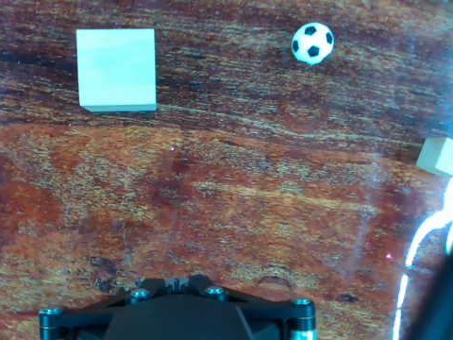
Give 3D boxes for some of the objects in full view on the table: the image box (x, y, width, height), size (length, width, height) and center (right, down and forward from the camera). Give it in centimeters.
small soccer ball: [292, 23, 42, 42]; [3.3, 3.2, 3.5]; [7.5, -11.2, 40.1] cm

